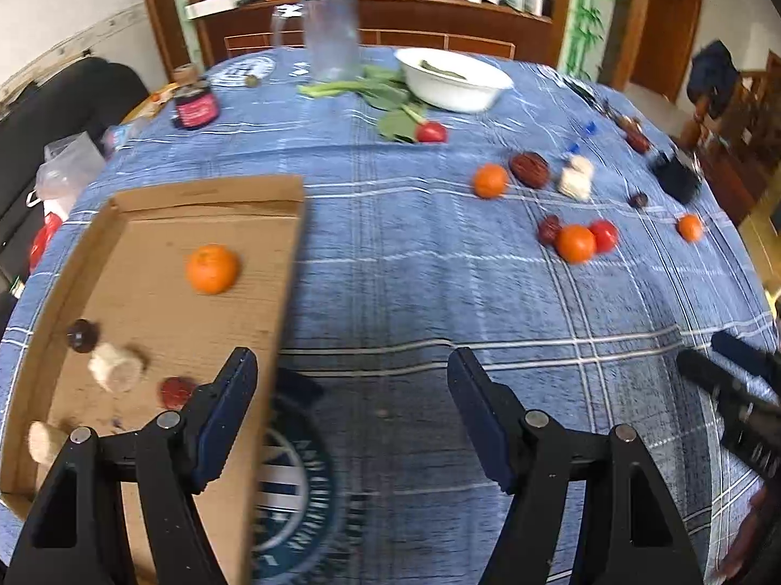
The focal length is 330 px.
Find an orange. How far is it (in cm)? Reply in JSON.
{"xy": [212, 269], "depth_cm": 20.6}
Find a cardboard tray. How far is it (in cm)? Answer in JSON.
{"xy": [122, 279], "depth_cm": 23.6}
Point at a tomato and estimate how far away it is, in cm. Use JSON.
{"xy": [603, 230], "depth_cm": 21.3}
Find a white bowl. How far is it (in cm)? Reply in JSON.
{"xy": [472, 94], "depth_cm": 33.2}
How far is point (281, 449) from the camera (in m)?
0.160
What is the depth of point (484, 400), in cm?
8.0
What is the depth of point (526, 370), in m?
0.179
